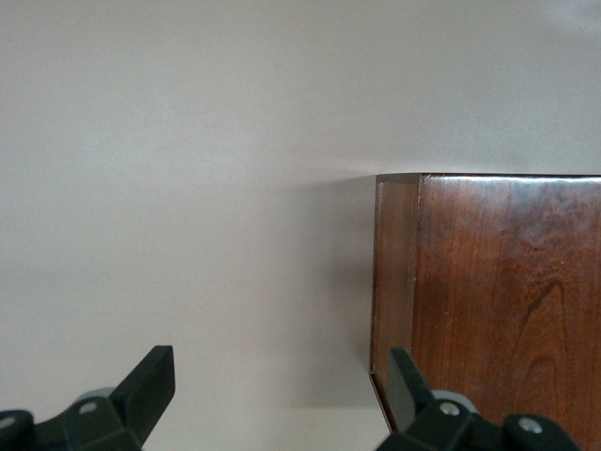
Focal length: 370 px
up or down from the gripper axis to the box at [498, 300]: down
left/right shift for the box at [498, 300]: right: 22.4 cm
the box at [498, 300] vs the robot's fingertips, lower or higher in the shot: higher
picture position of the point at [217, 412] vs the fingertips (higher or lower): lower
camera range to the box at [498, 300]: 39.8 cm
